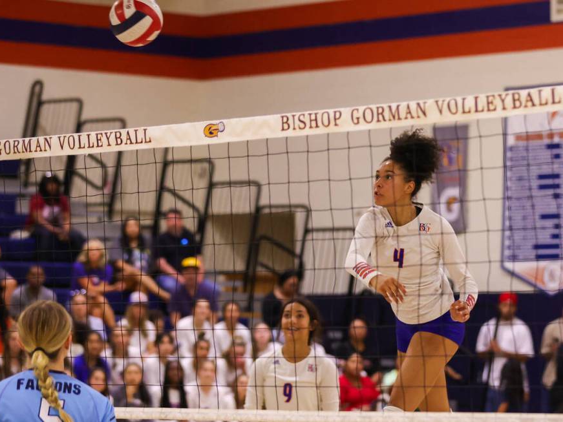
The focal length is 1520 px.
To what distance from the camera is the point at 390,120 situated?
7.56 metres

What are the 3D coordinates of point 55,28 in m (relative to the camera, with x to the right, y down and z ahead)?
(-3.05, -2.46, 20.47)

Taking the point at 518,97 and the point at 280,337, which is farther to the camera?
the point at 280,337

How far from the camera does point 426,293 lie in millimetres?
8061

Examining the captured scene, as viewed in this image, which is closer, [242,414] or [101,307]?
[242,414]

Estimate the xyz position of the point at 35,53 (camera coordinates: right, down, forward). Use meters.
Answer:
(-3.27, -2.09, 20.17)

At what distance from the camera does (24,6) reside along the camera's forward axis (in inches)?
790

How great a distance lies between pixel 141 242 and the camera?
56.6 feet

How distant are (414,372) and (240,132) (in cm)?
156

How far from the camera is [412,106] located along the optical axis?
24.6 feet

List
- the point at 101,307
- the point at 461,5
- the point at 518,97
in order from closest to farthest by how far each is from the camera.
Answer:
the point at 518,97, the point at 101,307, the point at 461,5

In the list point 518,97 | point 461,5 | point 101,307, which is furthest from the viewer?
point 461,5

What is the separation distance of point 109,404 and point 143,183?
15270 millimetres

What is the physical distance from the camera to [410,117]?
24.6 feet

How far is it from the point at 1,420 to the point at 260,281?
48.3ft

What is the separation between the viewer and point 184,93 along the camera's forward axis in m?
22.0

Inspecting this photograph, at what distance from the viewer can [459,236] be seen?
1865 cm

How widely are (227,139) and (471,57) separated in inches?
454

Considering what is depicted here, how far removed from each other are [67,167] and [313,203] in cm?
420

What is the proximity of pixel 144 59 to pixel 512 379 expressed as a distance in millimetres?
8669

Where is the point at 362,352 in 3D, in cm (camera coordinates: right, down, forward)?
(85, 149, 1596)

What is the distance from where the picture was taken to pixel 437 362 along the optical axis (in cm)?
787

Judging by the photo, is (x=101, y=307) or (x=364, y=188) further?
(x=364, y=188)
